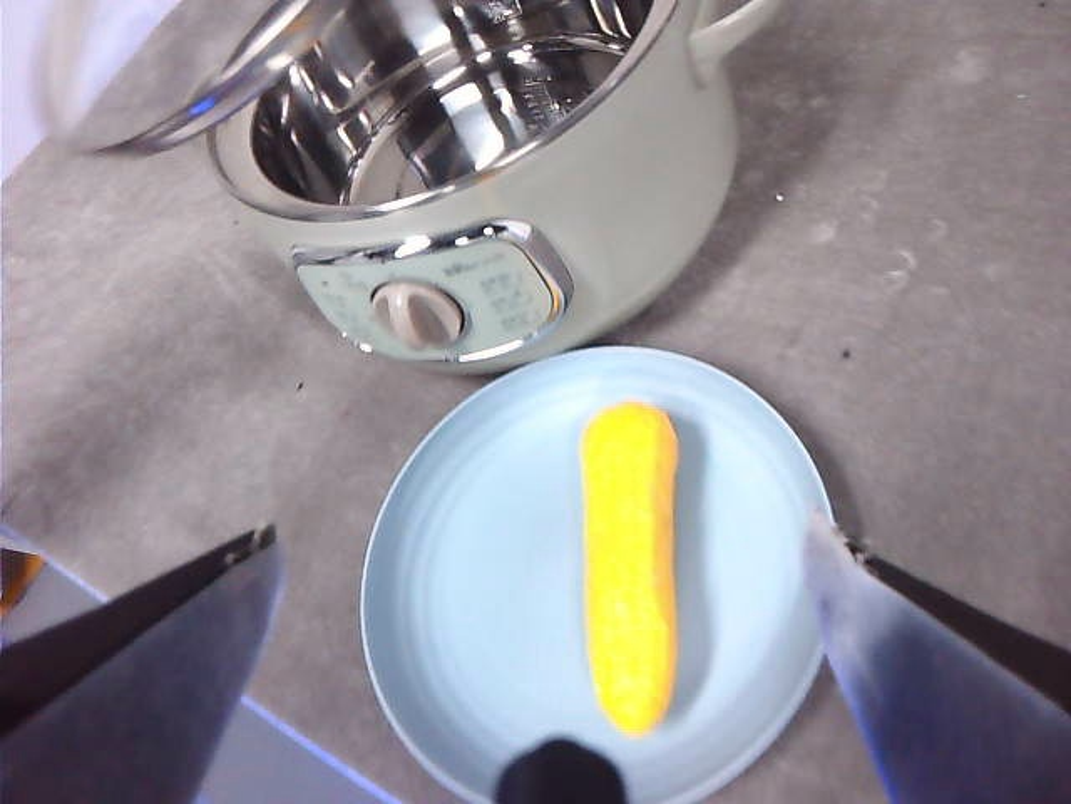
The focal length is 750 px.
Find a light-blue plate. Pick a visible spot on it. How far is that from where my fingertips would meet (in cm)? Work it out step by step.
Where the fingertips would meet: at (548, 545), depth ≈ 13.4 cm
Light-blue plate: at (474, 565), depth ≈ 34.7 cm
Ahead = object depth - fingertip depth = 34.7 - 13.4 = 21.3 cm
Right of the fingertips ≈ -3.4 cm
Down from the fingertips ≈ 5.0 cm
Distance = √(ahead² + right² + down²) = √(21.3² + (-3.4)² + 5.0²) = 22.1 cm
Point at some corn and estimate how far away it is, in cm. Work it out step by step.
Pixel: (630, 443)
Opposite edges: (629, 402), (629, 734)
Apparent size = 734 - 402 = 332 px
Actual size ≈ 12.9 cm
Depth = focal length × actual size / apparent size = 750 × 12.9 / 332 = 29.1 cm
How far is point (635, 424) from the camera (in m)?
0.315
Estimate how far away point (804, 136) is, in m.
0.416
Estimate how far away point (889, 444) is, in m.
0.316
